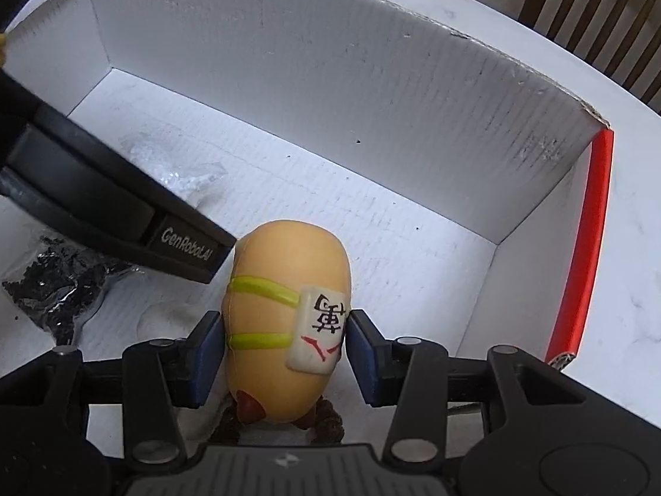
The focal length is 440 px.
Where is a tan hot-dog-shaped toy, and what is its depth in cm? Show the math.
Location: (284, 308)
Edges: (280, 422), (290, 220)
Size in the image = √((290 − 280)² + (422 − 220)²) = 202 px
Physical size ≈ 6.4 cm
Depth = focal length × physical size / size in the image = 440 × 6.4 / 202 = 13.9 cm
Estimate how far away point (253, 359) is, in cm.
12.7
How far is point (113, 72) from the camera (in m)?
0.278
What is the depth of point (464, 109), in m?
0.169
